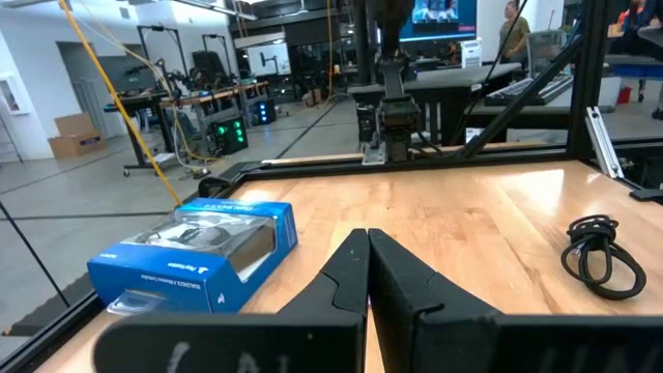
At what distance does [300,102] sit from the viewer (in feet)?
22.28

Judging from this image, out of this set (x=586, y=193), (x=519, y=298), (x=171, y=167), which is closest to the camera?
(x=519, y=298)

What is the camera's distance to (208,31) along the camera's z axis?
600.7 cm

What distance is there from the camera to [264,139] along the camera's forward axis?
221.98 inches

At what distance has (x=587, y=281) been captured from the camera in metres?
0.33

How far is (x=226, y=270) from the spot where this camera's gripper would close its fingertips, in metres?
0.27

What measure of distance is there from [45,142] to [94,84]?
1362mm

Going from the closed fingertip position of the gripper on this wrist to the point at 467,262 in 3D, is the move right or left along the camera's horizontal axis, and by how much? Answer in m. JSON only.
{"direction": "right", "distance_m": 0.150}

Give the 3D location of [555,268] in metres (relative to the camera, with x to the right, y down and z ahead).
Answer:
(0.245, 0.088, 0.368)

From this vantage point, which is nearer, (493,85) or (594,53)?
(594,53)

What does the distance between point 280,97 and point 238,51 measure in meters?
1.11

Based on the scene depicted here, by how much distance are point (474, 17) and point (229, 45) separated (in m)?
5.59

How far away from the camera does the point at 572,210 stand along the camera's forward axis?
0.49 metres

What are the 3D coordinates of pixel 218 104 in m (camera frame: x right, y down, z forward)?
(-1.903, -1.398, 5.477)

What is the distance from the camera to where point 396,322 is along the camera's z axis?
0.07 meters

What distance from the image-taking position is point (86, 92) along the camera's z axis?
623.4 cm

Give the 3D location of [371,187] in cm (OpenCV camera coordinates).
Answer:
(7.5, -0.5, 67.9)

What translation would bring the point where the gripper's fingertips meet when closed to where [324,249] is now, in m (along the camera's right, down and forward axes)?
(-0.024, 0.065, 0.363)

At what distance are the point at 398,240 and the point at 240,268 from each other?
8.45 inches

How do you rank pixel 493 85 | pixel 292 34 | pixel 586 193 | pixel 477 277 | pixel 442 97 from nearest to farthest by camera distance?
pixel 477 277 → pixel 586 193 → pixel 442 97 → pixel 493 85 → pixel 292 34

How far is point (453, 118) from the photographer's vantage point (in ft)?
3.46

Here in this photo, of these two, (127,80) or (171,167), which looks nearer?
(127,80)

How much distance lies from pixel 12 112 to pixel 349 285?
795.0 centimetres

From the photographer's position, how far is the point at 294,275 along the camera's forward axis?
0.42 m

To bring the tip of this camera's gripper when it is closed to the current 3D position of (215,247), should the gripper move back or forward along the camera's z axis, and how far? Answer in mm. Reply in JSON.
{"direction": "forward", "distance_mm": 267}

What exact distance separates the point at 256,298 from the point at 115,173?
208.35 inches

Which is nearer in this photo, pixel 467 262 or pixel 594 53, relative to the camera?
pixel 467 262
